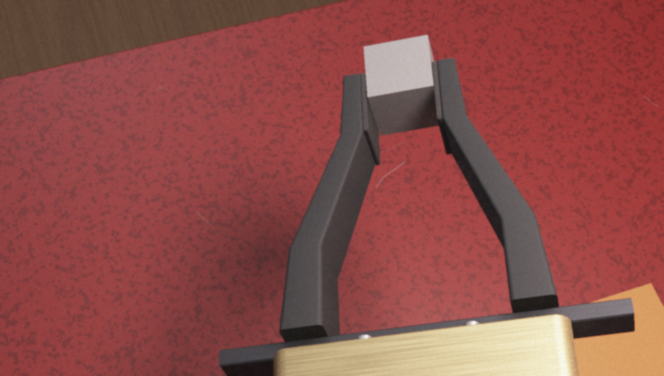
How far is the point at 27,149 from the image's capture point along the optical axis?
582 millimetres

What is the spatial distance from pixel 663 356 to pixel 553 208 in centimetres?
9.2

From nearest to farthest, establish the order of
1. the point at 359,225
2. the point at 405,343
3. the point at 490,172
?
1. the point at 405,343
2. the point at 490,172
3. the point at 359,225

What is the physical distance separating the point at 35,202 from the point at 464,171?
0.252 meters

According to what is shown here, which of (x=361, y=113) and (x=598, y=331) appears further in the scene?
(x=361, y=113)

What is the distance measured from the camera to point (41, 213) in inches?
22.25

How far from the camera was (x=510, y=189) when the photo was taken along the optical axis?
378mm

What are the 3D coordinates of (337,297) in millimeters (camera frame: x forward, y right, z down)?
(396, 2, 37)

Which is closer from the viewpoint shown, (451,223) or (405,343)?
(405,343)

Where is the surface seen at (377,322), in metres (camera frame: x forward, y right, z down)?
(0.547, 0.022, 0.064)

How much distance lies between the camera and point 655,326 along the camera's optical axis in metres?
0.548

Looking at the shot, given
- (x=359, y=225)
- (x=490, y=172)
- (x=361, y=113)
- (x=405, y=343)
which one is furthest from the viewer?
(x=359, y=225)

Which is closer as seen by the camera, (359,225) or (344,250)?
(344,250)

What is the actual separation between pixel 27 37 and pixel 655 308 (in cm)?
124.4

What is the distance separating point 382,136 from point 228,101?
0.083 metres

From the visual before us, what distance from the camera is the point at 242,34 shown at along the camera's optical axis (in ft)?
2.052

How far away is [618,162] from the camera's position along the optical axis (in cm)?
59.9

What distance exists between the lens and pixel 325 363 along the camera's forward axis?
14.10 inches

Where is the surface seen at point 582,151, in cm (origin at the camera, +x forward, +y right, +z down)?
(60.1, 13.1, -1.9)

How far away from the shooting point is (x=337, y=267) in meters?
0.401

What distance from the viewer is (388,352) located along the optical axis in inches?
13.97

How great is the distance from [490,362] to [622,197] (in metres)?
0.267

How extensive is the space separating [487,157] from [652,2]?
31.0cm
